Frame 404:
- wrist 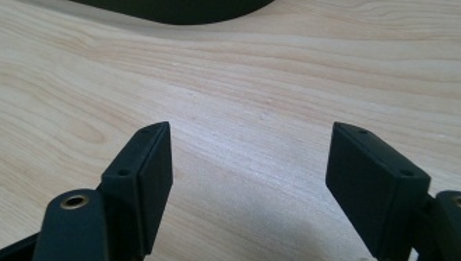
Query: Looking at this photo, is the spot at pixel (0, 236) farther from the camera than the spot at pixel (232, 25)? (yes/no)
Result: No.
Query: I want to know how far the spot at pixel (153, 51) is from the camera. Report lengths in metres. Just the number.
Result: 0.197
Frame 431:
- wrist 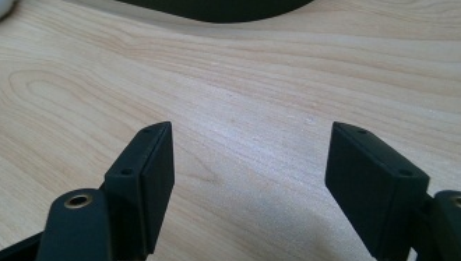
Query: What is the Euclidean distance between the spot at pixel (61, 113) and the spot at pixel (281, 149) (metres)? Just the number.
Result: 0.131
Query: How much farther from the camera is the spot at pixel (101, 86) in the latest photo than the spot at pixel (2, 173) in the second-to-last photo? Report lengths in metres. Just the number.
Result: 0.031
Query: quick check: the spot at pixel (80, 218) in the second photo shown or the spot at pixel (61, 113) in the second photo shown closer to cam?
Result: spot at pixel (80, 218) in the second photo shown
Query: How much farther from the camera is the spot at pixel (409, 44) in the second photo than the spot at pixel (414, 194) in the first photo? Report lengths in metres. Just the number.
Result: 0.096
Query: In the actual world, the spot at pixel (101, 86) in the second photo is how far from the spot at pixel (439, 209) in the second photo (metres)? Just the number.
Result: 0.179
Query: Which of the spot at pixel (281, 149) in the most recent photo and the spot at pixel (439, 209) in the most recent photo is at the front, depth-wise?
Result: spot at pixel (439, 209) in the most recent photo
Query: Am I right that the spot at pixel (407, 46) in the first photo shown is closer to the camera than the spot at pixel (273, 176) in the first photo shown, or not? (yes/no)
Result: No.
